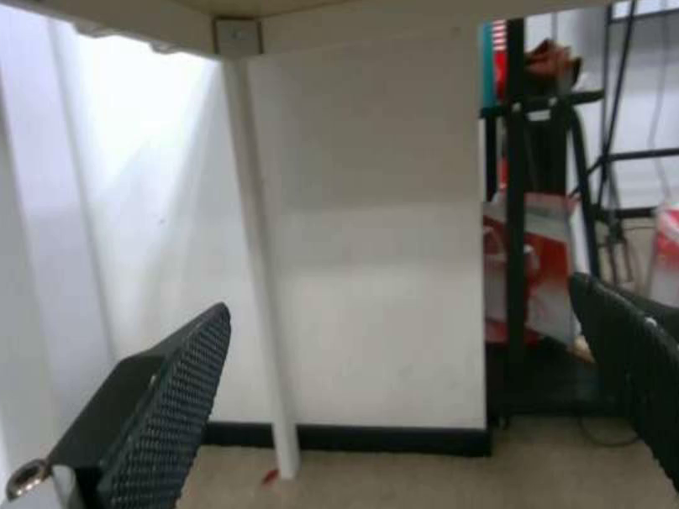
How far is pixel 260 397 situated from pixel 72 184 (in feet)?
1.85

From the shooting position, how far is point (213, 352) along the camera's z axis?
110 millimetres

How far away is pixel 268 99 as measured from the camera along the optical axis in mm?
867

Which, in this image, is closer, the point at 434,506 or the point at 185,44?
the point at 185,44

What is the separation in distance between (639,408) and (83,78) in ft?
3.73

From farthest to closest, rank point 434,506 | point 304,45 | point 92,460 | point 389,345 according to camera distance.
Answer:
point 389,345 > point 434,506 > point 304,45 > point 92,460

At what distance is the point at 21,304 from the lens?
0.39m

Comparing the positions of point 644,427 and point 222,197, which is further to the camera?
point 222,197

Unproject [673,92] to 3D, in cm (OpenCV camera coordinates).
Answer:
(208.8, -76.1, 243.7)

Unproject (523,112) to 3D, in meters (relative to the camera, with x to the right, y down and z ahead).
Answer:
(0.398, -0.229, 0.868)

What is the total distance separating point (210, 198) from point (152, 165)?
0.492ft

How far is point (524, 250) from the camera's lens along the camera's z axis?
3.277 ft

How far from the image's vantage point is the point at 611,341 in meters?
0.10

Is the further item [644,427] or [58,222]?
[58,222]

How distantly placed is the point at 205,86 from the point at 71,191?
0.36 metres

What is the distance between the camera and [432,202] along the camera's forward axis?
82.9cm

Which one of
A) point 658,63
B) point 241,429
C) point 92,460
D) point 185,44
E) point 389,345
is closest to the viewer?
point 92,460

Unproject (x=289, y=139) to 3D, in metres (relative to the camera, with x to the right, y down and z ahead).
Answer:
(-0.102, -0.179, 0.873)

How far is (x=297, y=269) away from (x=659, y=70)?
2.72 metres

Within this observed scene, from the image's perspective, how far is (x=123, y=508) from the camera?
0.07 metres

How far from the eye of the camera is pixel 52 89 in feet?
3.08

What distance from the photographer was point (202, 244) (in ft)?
3.18

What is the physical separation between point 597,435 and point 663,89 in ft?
7.78
